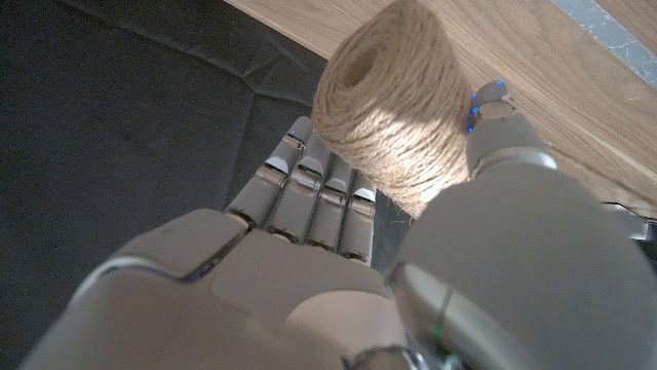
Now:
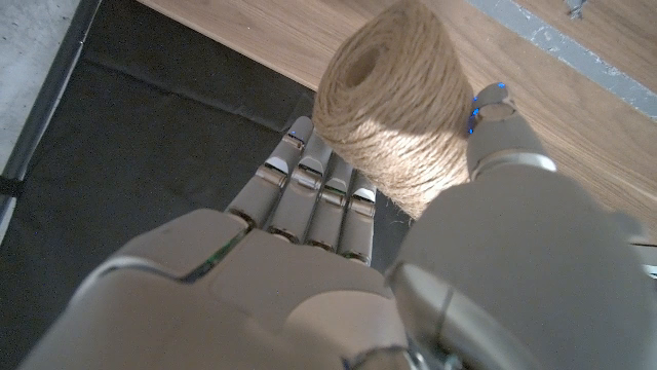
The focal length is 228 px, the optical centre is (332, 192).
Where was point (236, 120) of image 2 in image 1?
[191, 61]
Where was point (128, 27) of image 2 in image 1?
out of view
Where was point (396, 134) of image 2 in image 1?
moved
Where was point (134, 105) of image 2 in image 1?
[72, 39]
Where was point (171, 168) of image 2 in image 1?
[121, 111]
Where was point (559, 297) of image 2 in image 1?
on the gripper
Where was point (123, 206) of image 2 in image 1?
[69, 151]
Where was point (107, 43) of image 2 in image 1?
out of view
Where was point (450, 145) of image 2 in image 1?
moved
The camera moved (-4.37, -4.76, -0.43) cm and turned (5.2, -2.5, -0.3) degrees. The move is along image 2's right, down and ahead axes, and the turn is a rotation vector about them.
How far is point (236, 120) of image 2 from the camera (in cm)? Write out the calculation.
Match in image 1: (191, 61)
Lens distortion: small, but non-square pixels can throw off triangulation
Depth by eye: about 41.4 cm
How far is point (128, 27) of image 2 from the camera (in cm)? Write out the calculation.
Match in image 1: out of view, so can't triangulate
Depth by eye: about 39.3 cm
